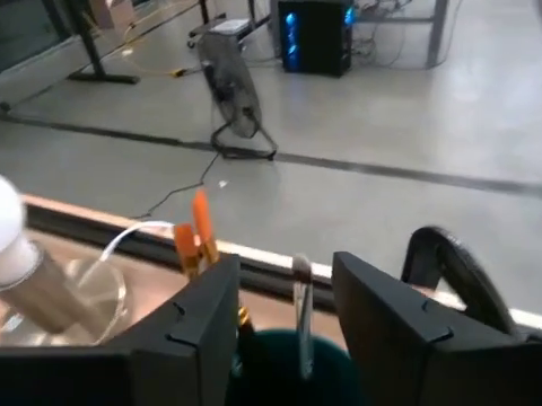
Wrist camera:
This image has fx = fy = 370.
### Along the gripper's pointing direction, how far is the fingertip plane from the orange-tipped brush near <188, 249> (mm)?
21 millimetres.

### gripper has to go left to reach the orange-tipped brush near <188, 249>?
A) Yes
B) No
A

